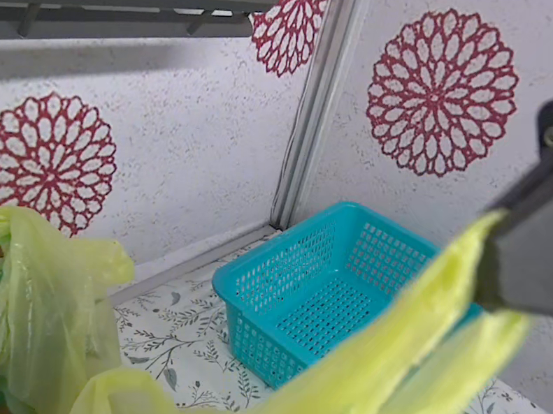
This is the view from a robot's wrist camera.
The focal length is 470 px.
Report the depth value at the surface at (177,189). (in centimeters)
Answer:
It's about 63.5 cm away.
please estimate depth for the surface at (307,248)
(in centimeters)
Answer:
67.7 cm from the camera.
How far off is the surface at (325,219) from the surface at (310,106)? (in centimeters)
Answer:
Best guess: 19.8 cm.
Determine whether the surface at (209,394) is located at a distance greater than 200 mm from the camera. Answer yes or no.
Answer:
yes
